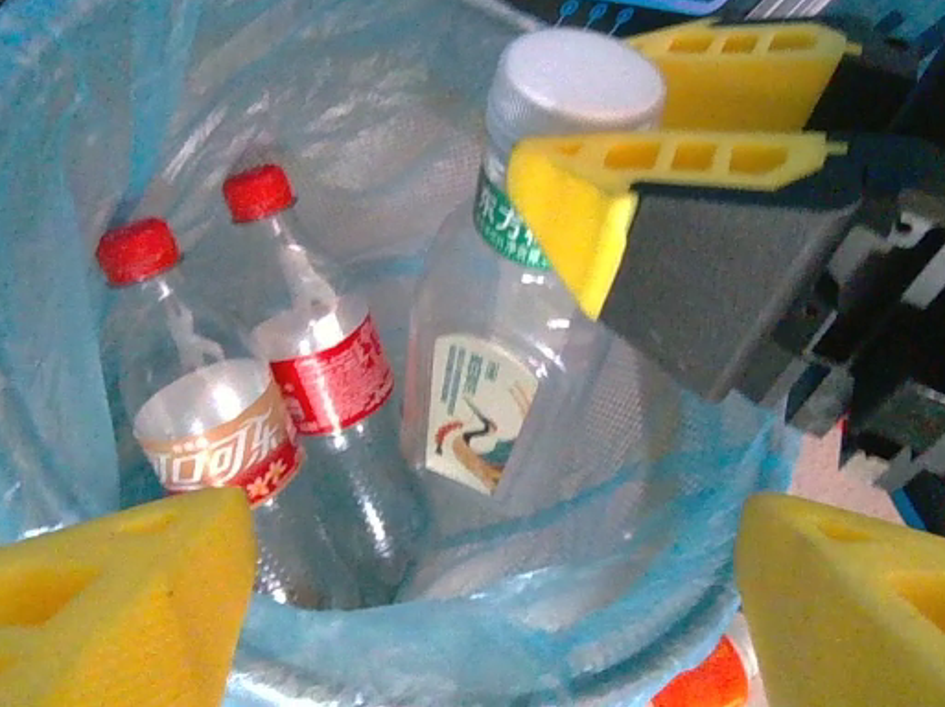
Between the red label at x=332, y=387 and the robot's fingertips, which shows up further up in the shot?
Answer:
The red label at x=332, y=387
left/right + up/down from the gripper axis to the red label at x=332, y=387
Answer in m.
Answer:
Left: 0.08 metres, down: 0.14 metres
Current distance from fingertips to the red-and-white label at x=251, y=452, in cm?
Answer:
About 24 centimetres
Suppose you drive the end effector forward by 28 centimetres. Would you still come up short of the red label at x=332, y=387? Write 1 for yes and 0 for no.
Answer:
0
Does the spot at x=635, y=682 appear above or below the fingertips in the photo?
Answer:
Below
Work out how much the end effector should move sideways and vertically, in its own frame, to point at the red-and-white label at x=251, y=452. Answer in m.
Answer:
Left: 0.10 metres, down: 0.14 metres
